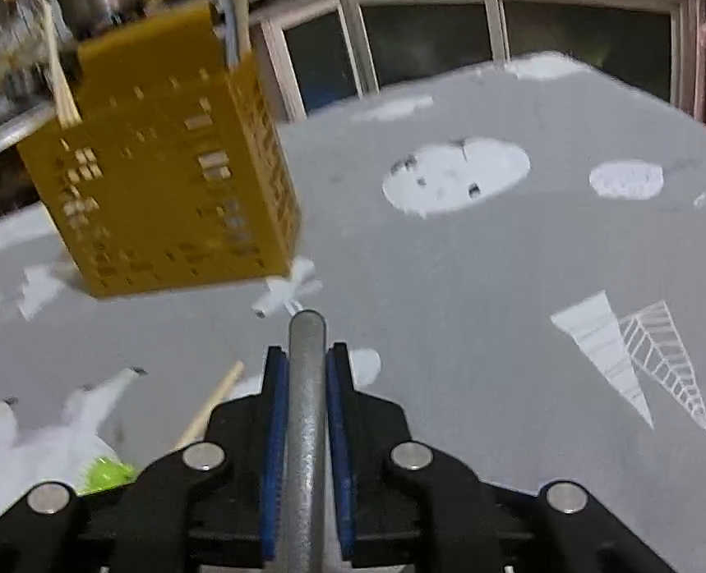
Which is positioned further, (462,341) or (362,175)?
(362,175)

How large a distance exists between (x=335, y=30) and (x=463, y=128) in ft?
4.11

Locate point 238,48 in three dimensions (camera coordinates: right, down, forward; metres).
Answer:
(-0.070, -0.148, 0.287)

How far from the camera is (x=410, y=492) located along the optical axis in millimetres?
75

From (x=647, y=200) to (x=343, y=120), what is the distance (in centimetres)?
29.4

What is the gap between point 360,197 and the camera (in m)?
0.37

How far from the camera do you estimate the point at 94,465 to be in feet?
0.71

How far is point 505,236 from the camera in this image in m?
0.30

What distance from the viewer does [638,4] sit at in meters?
0.86

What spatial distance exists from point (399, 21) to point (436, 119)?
44.66 inches

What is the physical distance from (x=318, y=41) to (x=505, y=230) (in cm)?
135.7

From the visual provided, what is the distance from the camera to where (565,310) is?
246mm

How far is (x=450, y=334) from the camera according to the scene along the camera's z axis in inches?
9.99

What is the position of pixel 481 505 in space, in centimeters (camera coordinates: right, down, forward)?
(1.9, 3.2, 6.8)

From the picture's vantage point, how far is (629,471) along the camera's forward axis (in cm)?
17.3

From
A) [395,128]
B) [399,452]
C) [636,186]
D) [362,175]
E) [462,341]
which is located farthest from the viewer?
[395,128]

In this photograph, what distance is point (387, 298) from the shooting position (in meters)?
0.28

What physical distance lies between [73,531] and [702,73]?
4.302 ft

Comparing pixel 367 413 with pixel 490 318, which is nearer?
pixel 367 413

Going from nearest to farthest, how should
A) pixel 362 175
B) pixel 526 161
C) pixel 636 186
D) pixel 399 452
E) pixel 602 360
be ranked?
1. pixel 399 452
2. pixel 602 360
3. pixel 636 186
4. pixel 526 161
5. pixel 362 175

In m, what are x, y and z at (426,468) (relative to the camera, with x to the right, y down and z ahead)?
(0.012, 0.029, 0.077)

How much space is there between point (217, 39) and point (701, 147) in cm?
37.4

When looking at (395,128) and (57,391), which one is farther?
(395,128)
